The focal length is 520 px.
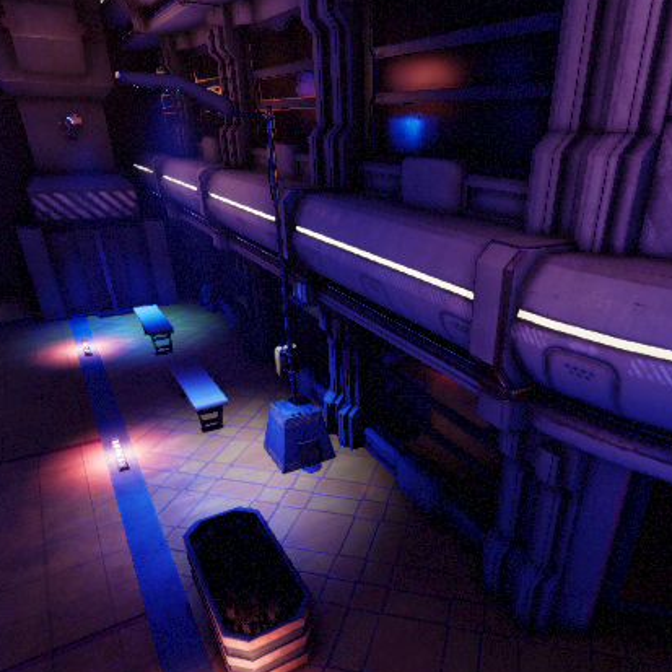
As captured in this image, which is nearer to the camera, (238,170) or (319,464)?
(319,464)

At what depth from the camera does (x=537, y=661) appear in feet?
18.0

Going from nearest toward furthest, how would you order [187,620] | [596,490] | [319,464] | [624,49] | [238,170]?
[624,49], [596,490], [187,620], [319,464], [238,170]

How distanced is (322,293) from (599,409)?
5261 millimetres

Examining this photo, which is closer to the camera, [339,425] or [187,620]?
[187,620]

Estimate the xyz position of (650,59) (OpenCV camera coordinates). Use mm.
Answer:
(2335, -2017, 3884)

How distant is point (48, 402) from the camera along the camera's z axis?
12.6m

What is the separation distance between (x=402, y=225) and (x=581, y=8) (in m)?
2.50

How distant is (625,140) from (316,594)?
624 centimetres

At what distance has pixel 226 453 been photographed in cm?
1021

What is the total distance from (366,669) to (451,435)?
3.49 metres

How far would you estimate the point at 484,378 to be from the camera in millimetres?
4991

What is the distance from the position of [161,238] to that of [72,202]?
2.60 meters

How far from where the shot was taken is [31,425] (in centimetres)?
1162

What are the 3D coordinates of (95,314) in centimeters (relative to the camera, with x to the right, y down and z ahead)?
(-769, -50, 1850)

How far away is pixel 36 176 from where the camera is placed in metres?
17.6

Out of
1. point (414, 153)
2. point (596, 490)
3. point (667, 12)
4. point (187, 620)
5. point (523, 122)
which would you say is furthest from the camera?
point (414, 153)

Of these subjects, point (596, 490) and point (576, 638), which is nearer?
point (596, 490)

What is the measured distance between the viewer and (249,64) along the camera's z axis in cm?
1206

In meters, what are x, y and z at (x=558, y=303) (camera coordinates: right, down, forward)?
(1.78, -0.25, 4.00)

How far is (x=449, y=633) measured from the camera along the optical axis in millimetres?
5956

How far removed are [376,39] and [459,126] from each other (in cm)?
220

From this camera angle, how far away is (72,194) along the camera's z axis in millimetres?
17927
